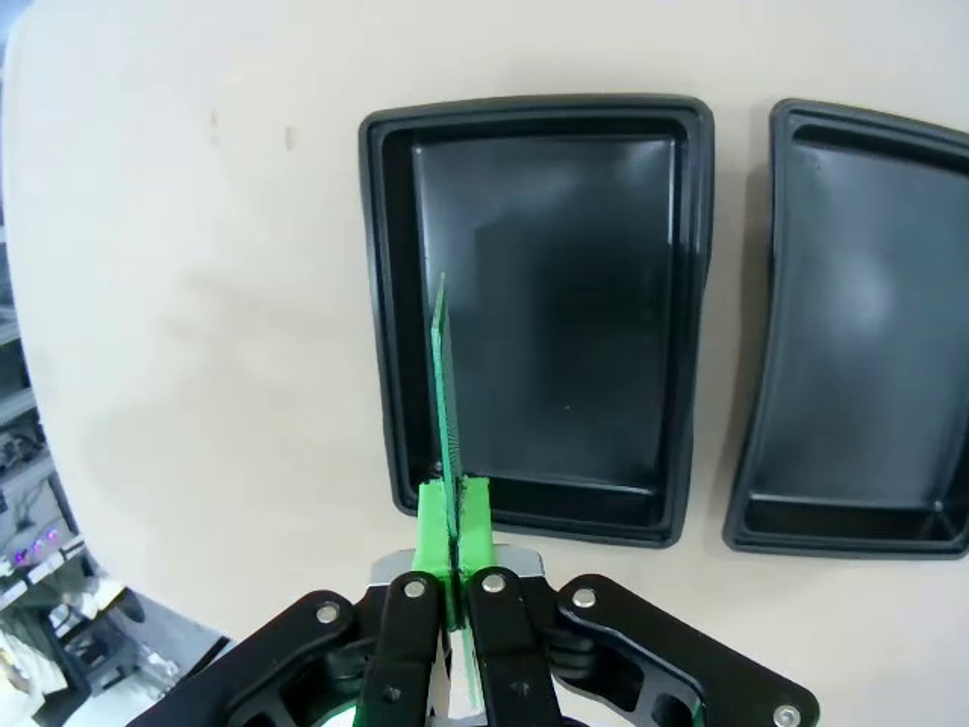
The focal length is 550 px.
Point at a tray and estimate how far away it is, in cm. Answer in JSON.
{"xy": [556, 208], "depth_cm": 22.4}
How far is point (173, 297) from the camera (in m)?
0.310
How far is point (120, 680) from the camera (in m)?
2.333
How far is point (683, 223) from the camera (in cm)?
20.0
